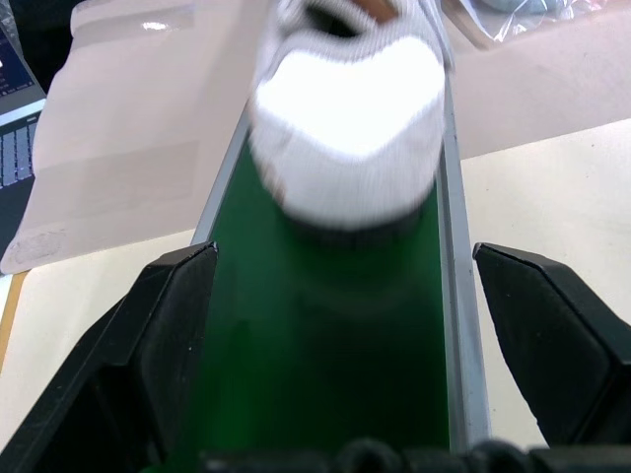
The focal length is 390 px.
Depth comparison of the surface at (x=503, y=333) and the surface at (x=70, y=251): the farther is the surface at (x=70, y=251).
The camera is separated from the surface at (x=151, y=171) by 26.0 cm.
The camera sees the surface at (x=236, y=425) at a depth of 8.6 cm.
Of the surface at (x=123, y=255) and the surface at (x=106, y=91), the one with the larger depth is the surface at (x=106, y=91).
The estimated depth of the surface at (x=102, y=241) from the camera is 22.9 cm.
